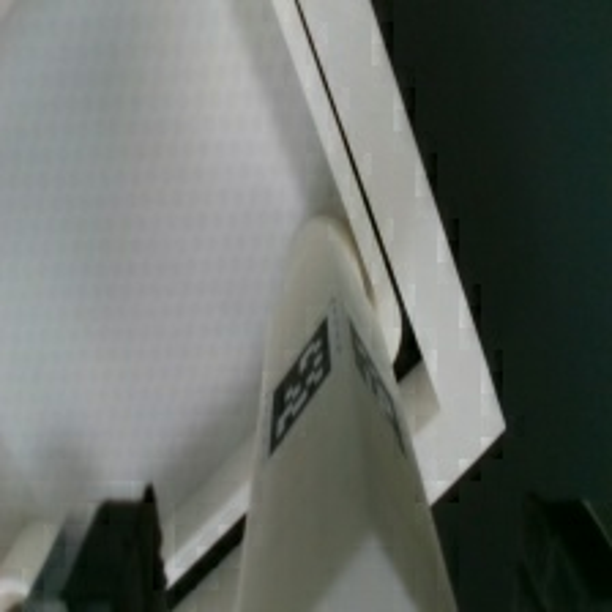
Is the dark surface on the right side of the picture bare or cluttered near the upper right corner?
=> The dark surface is bare near the upper right corner.
Estimate the camera's range to pixel (x=594, y=482). Tell me briefly.
=> It's 22.2 cm away.
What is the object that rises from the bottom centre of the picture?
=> A white tapered piece with black-and-white markers
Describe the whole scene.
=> A close-up view shows a pale, finely textured panel with a white border, lying against a dark surface. A white tapered piece bearing black-and-white square markers reaches up from the bottom toward the border's corner. Dark shapes that look like gripper fingers show at the lower left and lower right.
Is pixel (x=517, y=484) more distant from the camera than 10 cm? (yes/no)
=> Yes
